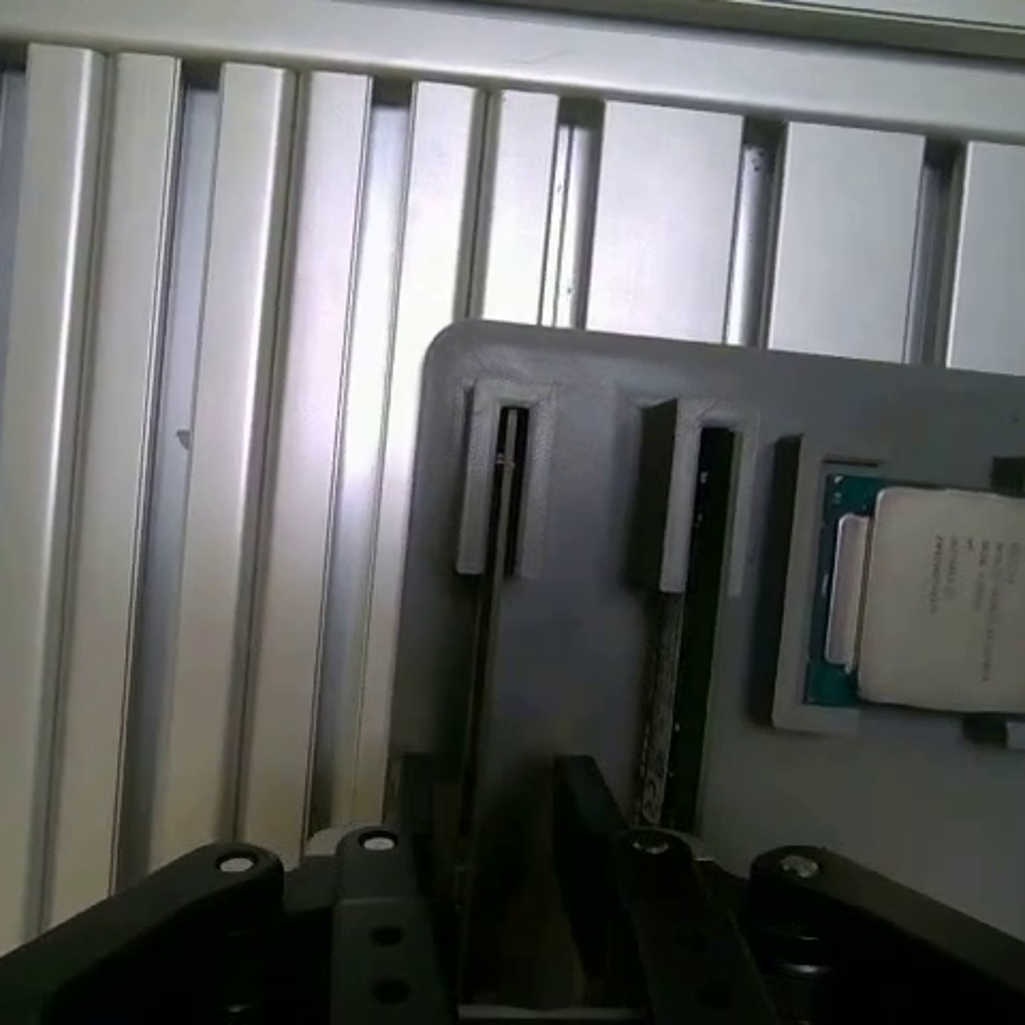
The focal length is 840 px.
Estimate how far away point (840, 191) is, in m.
0.18
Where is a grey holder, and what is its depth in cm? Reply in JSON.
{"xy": [605, 387], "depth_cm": 17.1}
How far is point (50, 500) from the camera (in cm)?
17.9
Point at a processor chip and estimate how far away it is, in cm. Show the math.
Location: (947, 598)
Opposite edges: (951, 709), (968, 490)
Size in the image = sqrt((968 - 951)**2 + (709 - 490)**2) = 220 px
Actual size ~ 4.2 cm
Distance from the camera = focal length * actual size / size in the image = 840 * 4.2 / 220 = 16.0 cm
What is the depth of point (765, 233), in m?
0.18
